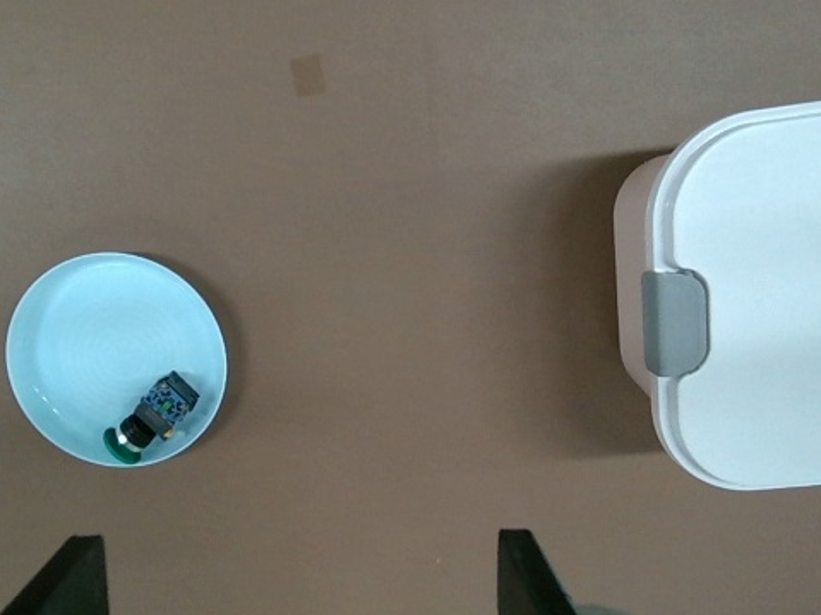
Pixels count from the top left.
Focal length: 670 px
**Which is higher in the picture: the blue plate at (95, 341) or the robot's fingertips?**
The blue plate at (95, 341).

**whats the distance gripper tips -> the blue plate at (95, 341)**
44.9 cm.

